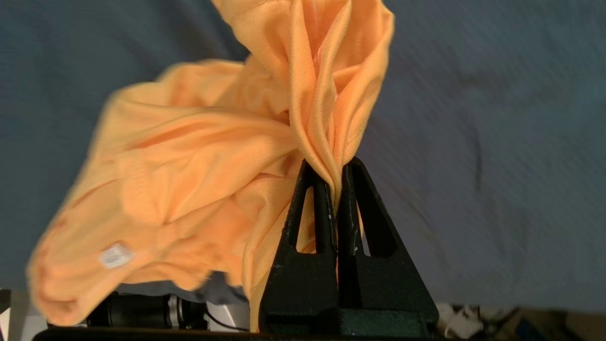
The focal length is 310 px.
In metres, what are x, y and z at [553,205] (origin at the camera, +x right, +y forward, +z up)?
(0.249, 0.300, -0.034)

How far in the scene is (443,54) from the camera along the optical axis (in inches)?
10.36

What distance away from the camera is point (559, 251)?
1.033 feet

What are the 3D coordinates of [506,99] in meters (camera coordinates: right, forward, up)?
(0.185, 0.276, 0.065)

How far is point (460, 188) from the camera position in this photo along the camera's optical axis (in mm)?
291

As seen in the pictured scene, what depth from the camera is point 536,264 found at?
31.7 cm

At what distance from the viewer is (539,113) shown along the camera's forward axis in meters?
0.280

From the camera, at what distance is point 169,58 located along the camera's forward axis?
0.802 feet

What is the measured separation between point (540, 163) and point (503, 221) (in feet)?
0.214

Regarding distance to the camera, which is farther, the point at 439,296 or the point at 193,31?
the point at 439,296

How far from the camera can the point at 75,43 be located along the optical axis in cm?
23.7

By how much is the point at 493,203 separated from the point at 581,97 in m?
0.124

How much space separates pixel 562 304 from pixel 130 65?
496 mm

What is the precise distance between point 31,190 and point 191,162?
0.605 ft

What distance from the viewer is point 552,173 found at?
11.54 inches
